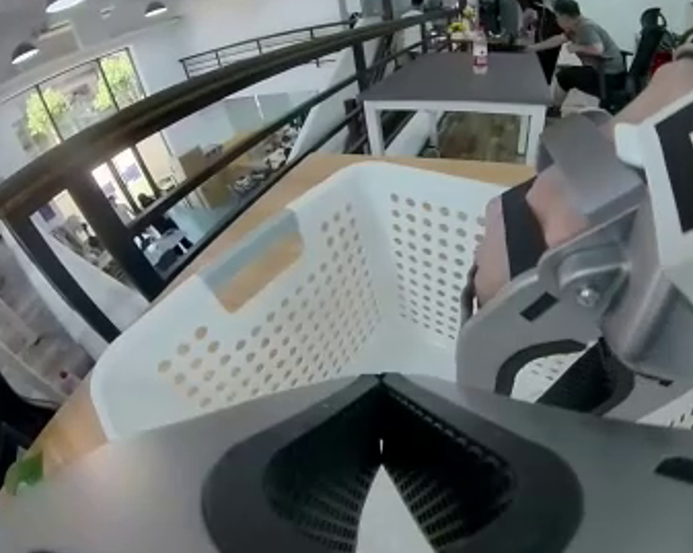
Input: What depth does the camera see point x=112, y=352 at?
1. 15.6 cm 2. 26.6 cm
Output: 1.
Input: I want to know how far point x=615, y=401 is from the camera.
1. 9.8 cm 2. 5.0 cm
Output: 1.
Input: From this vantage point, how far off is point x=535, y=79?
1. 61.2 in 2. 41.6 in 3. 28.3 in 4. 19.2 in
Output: 2.
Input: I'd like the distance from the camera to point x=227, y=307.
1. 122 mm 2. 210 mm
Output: 2.
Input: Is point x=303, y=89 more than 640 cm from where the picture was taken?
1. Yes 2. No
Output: 2.
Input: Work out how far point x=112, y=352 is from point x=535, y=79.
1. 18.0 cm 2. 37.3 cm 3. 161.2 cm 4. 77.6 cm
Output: 3.
